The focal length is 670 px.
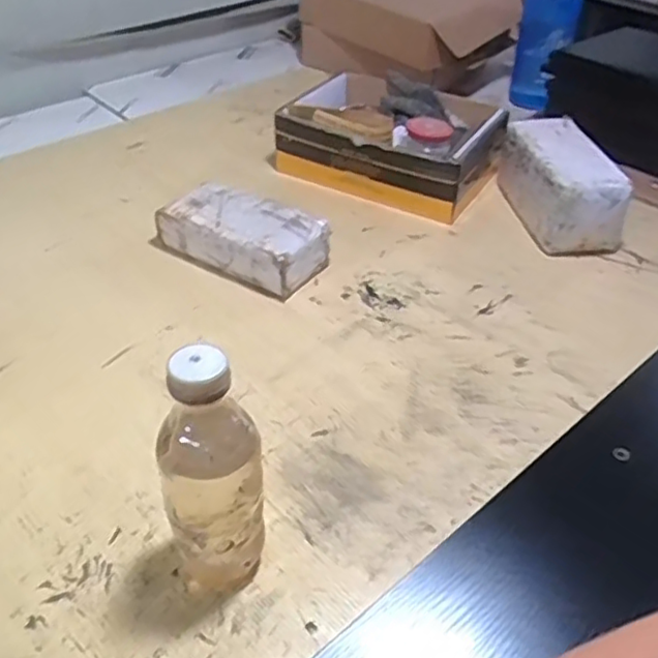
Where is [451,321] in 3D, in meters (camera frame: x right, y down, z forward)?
(0.148, -0.009, 0.814)

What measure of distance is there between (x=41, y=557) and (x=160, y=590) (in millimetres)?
108

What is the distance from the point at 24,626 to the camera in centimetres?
50.7

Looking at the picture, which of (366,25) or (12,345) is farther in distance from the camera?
(366,25)

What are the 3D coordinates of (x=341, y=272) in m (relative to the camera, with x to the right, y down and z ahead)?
(0.017, -0.075, 0.895)

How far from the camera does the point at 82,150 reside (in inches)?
45.66

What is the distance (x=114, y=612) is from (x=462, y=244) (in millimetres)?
655

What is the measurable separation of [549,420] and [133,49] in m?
1.321

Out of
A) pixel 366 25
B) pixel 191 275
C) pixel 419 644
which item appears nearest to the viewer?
pixel 419 644

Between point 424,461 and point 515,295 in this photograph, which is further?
point 515,295

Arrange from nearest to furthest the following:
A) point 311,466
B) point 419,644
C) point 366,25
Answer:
point 419,644 → point 311,466 → point 366,25

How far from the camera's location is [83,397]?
0.697 meters

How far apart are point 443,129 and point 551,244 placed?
241 mm

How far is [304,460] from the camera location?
63.7 centimetres

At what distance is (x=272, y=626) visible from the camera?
0.512 meters

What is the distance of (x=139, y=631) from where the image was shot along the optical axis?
1.674 ft

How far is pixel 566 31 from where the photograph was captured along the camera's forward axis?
146.3 centimetres

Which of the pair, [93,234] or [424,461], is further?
[93,234]

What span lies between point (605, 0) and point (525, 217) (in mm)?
1922

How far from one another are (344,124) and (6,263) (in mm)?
522

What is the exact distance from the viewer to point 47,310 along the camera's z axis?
82.3 cm

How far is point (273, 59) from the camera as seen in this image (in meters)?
1.744

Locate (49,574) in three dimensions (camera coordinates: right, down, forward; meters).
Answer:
(-0.226, 0.199, 0.544)
